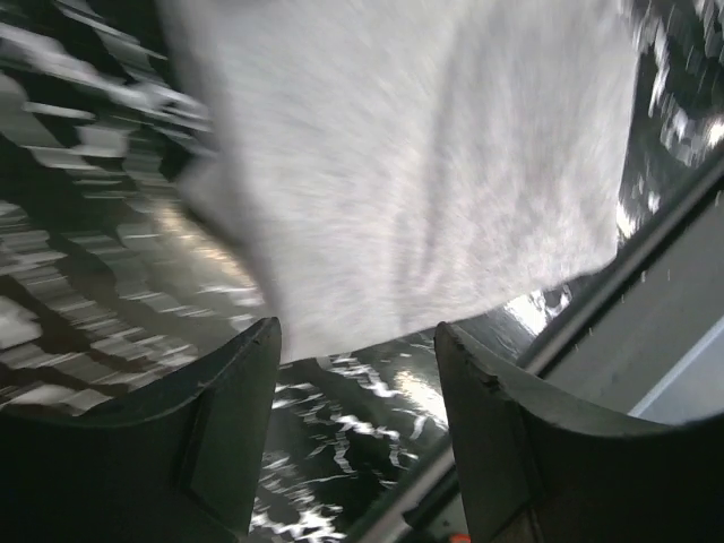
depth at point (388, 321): 28.2 cm
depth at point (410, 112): 22.5 cm
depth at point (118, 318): 24.0 cm
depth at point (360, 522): 36.2 cm
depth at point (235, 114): 21.8 cm
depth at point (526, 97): 23.0 cm
